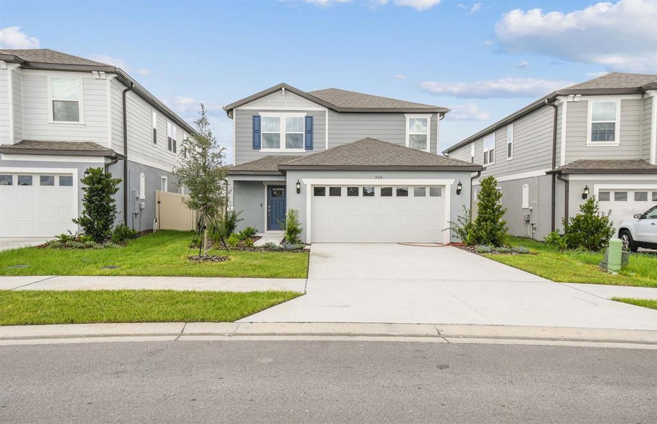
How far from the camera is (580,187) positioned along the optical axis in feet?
54.5

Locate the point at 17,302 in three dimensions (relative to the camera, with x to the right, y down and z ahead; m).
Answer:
(-4.95, 1.43, 7.09)

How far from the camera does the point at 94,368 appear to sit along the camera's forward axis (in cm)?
477

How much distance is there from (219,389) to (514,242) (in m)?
16.9

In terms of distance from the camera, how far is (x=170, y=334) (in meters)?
5.89

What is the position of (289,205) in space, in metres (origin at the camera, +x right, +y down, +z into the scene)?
(-1.45, -0.24, 16.72)

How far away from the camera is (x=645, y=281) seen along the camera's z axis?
966 cm

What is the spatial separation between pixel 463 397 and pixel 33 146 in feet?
55.9

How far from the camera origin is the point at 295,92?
66.0 ft

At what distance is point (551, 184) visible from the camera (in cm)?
1771

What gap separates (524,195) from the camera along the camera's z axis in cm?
2054

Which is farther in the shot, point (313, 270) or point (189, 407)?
point (313, 270)

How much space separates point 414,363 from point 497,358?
104 cm

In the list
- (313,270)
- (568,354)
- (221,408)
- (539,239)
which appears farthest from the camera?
(539,239)

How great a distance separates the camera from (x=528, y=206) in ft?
65.8

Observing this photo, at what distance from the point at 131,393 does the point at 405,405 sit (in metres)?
2.55

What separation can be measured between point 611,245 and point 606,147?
8.05m

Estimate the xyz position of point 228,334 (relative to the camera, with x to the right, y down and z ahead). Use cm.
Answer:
(-133, 163, 592)

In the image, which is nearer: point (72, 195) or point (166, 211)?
point (72, 195)

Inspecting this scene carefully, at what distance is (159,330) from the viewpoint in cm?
597

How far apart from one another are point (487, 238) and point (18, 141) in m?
16.9

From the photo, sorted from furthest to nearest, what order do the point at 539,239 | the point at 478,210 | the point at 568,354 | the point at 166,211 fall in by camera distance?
the point at 166,211, the point at 539,239, the point at 478,210, the point at 568,354

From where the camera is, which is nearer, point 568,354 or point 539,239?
point 568,354
